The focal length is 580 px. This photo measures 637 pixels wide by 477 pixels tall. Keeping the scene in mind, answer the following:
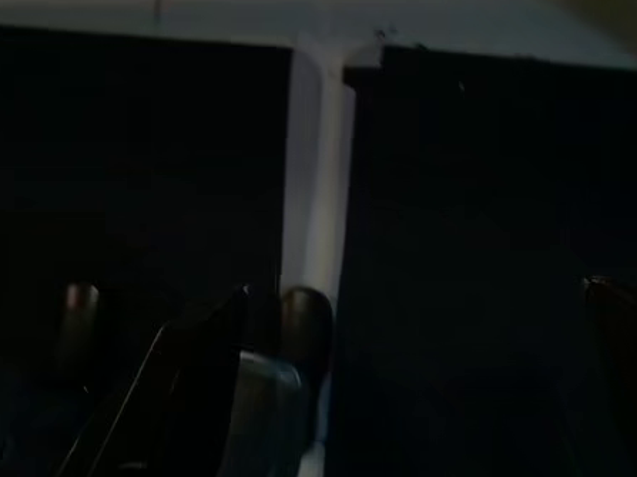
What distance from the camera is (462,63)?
2.118 ft

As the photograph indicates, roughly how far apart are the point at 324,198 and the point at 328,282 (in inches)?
3.81

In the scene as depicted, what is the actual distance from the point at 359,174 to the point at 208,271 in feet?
0.68

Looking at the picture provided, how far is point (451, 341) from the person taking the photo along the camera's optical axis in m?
0.65

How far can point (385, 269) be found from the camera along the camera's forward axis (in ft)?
2.17

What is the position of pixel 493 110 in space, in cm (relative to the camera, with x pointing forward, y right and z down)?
(63.9, 20.1, -14.7)

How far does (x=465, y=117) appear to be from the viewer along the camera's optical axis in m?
0.65

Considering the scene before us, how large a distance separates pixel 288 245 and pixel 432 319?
18.5 cm

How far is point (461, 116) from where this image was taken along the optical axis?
646 millimetres

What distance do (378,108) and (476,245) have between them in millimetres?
194

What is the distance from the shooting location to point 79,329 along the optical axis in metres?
0.69

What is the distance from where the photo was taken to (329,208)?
2.188ft

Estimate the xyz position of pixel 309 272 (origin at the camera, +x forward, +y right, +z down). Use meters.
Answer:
(0.671, -0.009, 0.038)

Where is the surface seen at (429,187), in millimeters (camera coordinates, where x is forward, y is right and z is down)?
(651, 128, -59)

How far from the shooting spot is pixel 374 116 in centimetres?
65.9

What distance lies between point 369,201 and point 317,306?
0.13m

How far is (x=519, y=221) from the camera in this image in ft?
2.08

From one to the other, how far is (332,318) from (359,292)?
0.04 meters
